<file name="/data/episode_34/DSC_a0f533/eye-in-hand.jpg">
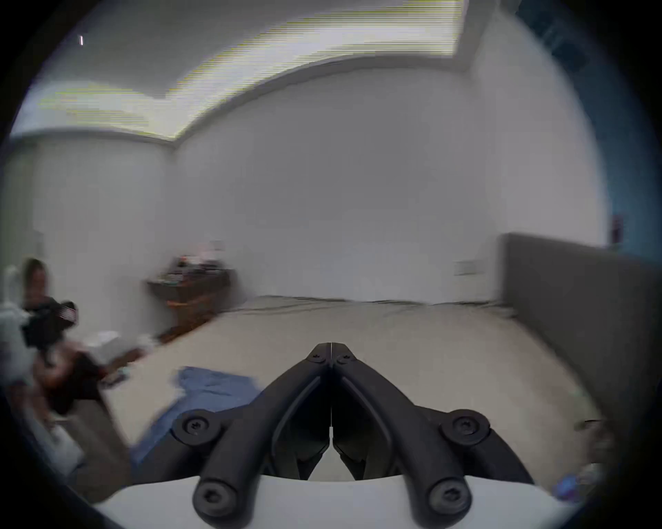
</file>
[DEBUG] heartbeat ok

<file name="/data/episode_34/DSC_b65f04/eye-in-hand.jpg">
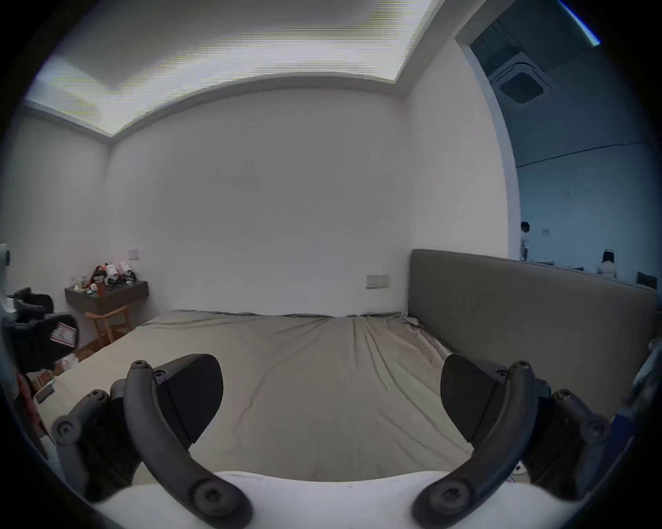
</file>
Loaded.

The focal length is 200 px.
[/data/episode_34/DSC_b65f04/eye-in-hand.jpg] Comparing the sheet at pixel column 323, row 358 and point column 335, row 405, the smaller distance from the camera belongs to point column 335, row 405.
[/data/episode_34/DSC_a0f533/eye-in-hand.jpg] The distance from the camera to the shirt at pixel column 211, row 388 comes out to 0.587 m.
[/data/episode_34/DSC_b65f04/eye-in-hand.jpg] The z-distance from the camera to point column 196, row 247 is 1.279 m.
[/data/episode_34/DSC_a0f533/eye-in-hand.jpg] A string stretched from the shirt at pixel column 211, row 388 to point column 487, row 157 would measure 1.983 m.
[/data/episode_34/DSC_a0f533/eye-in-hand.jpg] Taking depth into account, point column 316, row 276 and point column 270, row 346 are 0.708 m apart.
